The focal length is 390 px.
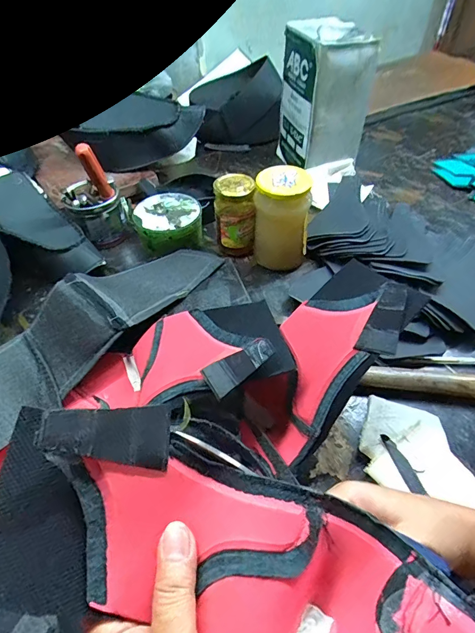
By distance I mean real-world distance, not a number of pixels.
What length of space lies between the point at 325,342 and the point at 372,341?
42 mm

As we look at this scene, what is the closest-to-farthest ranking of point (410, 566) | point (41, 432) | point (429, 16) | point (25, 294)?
point (41, 432) < point (410, 566) < point (25, 294) < point (429, 16)

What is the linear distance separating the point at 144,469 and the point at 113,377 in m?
0.25

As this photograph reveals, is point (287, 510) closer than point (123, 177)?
Yes

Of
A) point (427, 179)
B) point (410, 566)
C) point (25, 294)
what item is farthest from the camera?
point (427, 179)

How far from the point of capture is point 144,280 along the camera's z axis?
49.8 centimetres

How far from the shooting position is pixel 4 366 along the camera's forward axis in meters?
0.40

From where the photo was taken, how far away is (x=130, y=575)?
0.655ft

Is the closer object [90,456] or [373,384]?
[90,456]

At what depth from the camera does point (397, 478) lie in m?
0.36

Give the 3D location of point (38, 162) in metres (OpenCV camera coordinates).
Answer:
(-0.371, -0.287, 0.722)

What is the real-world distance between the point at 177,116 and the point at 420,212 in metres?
0.45

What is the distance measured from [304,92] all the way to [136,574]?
698mm

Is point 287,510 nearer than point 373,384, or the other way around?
point 287,510

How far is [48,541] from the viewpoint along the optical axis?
0.617 feet

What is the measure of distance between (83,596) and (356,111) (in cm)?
72.7

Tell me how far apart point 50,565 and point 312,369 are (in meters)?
0.25

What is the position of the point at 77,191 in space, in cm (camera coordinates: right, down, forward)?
(-24.6, -19.2, 59.6)

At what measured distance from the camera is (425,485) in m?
0.36

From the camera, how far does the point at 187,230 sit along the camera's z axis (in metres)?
0.57

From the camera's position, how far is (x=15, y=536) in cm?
18.4

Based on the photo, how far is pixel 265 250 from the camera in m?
0.57

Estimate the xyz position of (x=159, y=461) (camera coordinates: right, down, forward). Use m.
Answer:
(-0.043, 0.080, 0.212)
